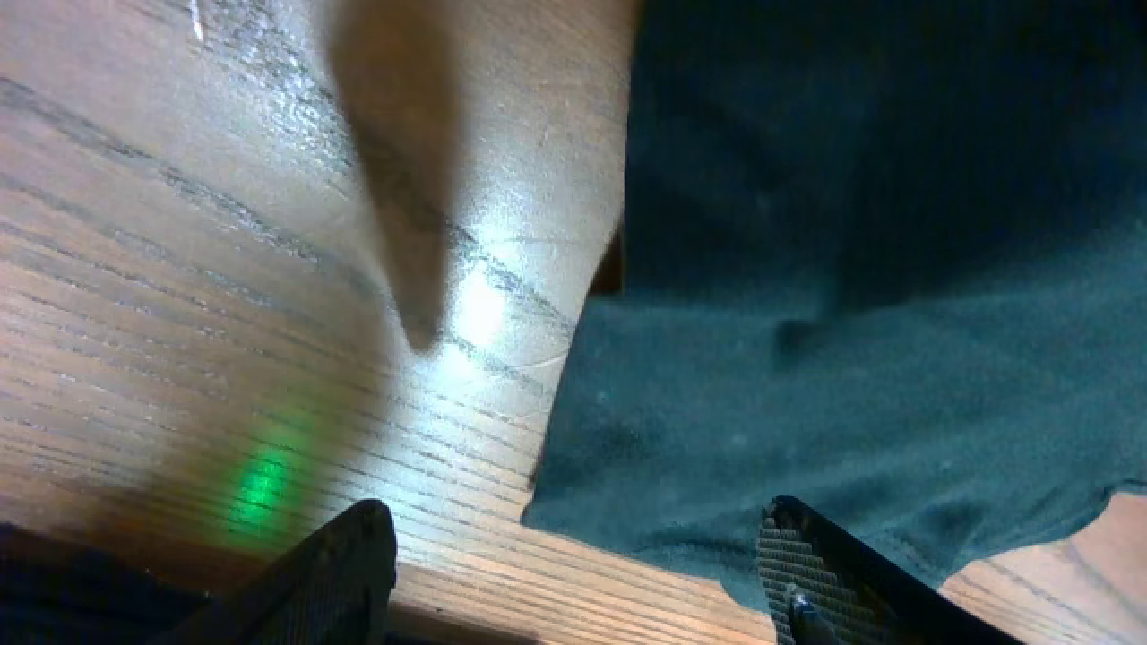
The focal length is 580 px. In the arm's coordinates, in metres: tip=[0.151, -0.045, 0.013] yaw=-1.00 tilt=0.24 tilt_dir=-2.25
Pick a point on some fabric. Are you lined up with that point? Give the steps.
Fabric: pixel (862, 350)
Spot straight below the gripper: (563, 406)
Error right in the image ~ 0.056 m
Error up in the image ~ 0.014 m
Image right, in the arm's axes = (cos(yaw), sin(yaw)) = (cos(-1.00), sin(-1.00)) = (0.540, -0.841)
Image up, in the arm's axes = (-sin(yaw), cos(yaw)) = (0.841, 0.540)
Move = error right * image right + error up * image up = 0.056 * (0.540, -0.841) + 0.014 * (0.841, 0.540) = (0.042, -0.040) m
New position = tip + move = (0.151, -0.045) + (0.042, -0.040) = (0.193, -0.085) m
Distance to move = sqrt(0.042**2 + (-0.040)**2) = 0.058 m
Lined up (within 0.02 m)? 0.058 >= 0.02, so no
